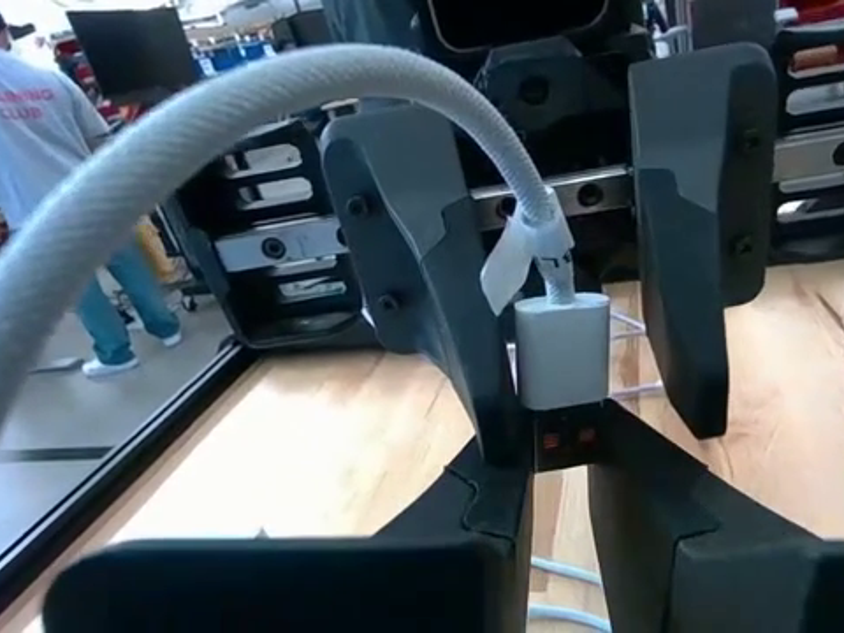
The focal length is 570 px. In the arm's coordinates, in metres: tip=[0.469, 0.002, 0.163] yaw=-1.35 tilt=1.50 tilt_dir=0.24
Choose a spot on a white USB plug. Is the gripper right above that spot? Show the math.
White USB plug: at (565, 352)
Where the gripper would land: below the picture
Error right in the picture ≈ 0.004 m
Error up in the picture ≈ -0.015 m (measured parallel to the ground, though from here the point appears above the landing spot)
Picture right, in the arm's axes = (cos(yaw), sin(yaw)) = (cos(-1.35), sin(-1.35)) = (0.219, -0.976)
Picture up, in the arm's axes = (-sin(yaw), cos(yaw)) = (0.976, 0.219)
Move = error right × picture right + error up × picture up = 0.004 × (0.219, -0.976) + (-0.015) × (0.976, 0.219) = (-0.014, -0.007) m
Target = tip + move = (0.469, 0.002) + (-0.014, -0.007) = (0.455, -0.005) m
Length of the move = √((-0.014)² + (-0.007)²) = 0.016 m
Lined up (within 0.02 m)? 0.016 < 0.02, so yes
